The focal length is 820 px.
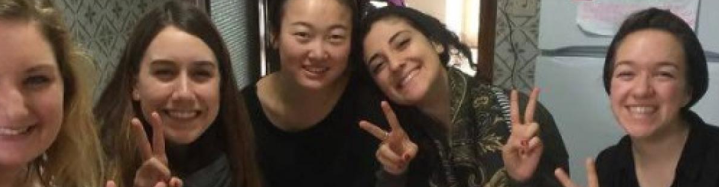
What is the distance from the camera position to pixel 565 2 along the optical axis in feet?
9.70

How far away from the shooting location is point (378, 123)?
1960 millimetres

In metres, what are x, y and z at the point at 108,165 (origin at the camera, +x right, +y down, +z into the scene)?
(-0.47, 0.13, 1.52)

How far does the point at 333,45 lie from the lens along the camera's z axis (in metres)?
1.87

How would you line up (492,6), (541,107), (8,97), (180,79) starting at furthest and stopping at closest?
(492,6)
(541,107)
(180,79)
(8,97)

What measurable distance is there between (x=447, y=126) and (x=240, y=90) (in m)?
0.51

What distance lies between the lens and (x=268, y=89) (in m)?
2.03

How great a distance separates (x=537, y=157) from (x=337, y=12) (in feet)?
1.80

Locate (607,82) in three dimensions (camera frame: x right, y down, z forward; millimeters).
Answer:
(498, -23, 1680)

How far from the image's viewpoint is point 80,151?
48.2 inches

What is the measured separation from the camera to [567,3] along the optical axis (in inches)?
116

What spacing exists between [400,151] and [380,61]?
21 centimetres

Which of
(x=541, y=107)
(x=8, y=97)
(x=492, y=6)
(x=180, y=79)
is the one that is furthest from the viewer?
(x=492, y=6)

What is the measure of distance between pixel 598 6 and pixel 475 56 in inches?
106

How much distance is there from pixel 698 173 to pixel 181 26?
40.8 inches

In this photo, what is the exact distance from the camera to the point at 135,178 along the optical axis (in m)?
1.50

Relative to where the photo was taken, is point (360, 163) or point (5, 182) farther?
point (360, 163)

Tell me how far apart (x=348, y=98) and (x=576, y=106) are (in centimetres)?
129

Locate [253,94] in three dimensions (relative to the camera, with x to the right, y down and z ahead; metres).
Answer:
(-0.26, 0.00, 2.04)

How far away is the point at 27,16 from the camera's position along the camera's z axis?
104cm

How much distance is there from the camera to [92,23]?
274cm

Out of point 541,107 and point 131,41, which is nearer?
point 131,41

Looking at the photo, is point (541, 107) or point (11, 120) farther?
point (541, 107)
